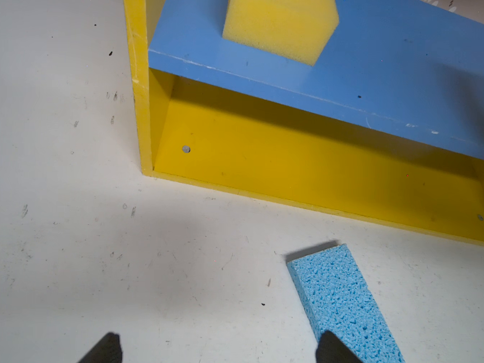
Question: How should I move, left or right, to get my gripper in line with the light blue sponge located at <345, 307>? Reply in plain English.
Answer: That's right.

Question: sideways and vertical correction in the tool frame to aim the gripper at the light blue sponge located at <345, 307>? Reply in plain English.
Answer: The gripper should go 13.0cm to the right and 11.0cm down.

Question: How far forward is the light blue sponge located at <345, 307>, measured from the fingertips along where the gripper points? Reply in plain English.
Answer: Estimated 11.2cm.

